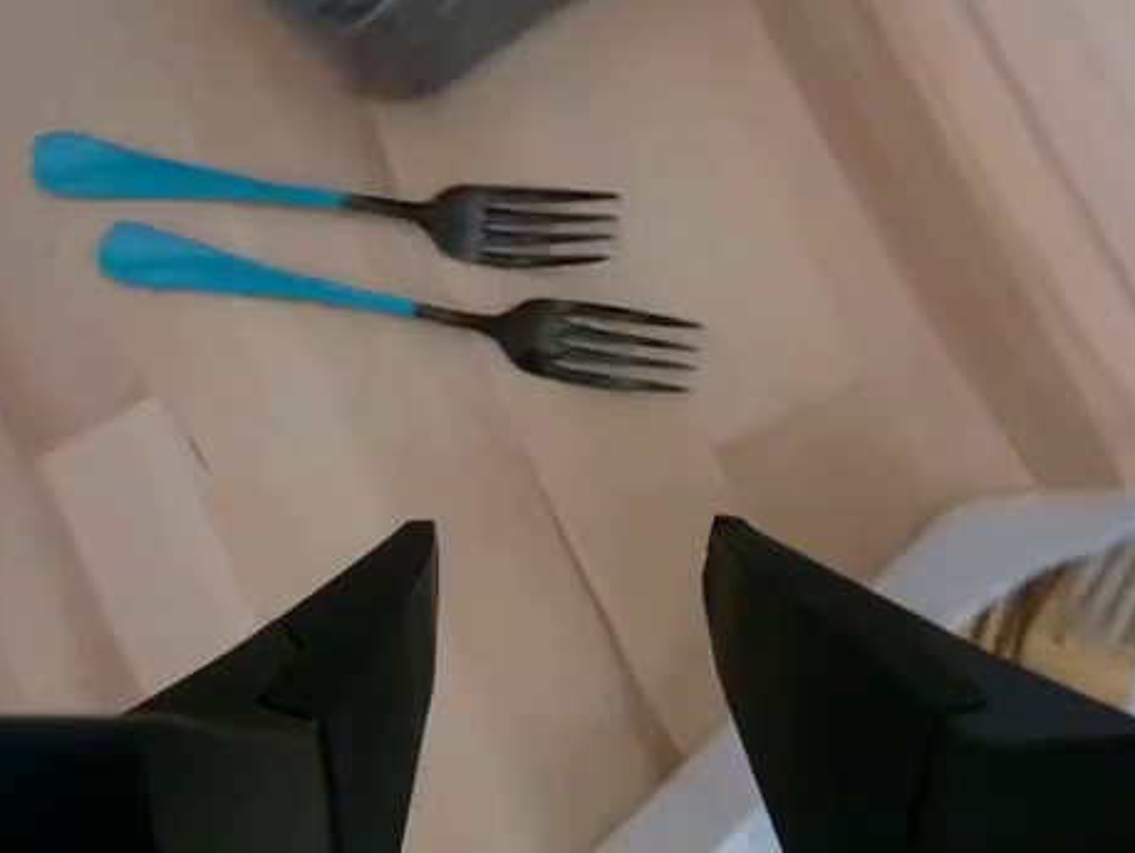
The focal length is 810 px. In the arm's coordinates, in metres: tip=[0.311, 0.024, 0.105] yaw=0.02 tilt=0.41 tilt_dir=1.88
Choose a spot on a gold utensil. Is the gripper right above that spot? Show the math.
Gold utensil: pixel (1069, 608)
Spot straight below the gripper: (597, 489)
Error right in the image ≈ 0.113 m
Error up in the image ≈ -0.026 m
Image right, in the arm's axes = (cos(yaw), sin(yaw)) = (cos(0.02), sin(0.02)) = (1.000, 0.020)
Image up, in the arm's axes = (-sin(yaw), cos(yaw)) = (-0.020, 1.000)
Move = error right * image right + error up * image up = 0.113 * (1.000, 0.020) + (-0.026) * (-0.020, 1.000) = (0.114, -0.024) m
New position = tip + move = (0.311, 0.024) + (0.114, -0.024) = (0.425, 0.000) m
Distance to move = sqrt(0.114^2 + (-0.024)^2) = 0.116 m
Lined up (within 0.02 m)? 0.116 >= 0.02, so no
